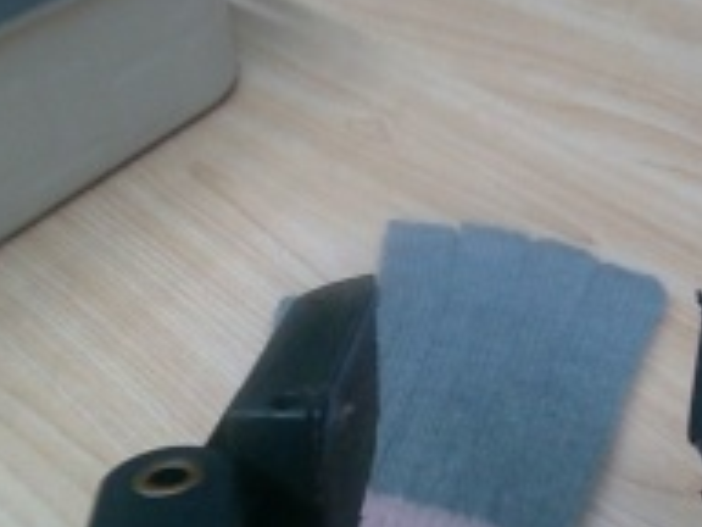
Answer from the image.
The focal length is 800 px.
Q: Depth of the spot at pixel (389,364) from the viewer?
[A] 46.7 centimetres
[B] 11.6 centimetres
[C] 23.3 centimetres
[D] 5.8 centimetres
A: C
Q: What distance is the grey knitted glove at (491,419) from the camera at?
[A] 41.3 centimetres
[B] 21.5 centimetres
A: B
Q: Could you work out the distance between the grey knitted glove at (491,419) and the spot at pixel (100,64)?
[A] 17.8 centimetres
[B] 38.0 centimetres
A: A
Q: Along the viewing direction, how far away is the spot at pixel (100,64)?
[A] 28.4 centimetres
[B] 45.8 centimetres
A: A
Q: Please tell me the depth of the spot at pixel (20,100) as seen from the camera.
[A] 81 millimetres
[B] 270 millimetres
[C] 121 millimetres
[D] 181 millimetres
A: B
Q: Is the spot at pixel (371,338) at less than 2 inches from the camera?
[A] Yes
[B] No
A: B
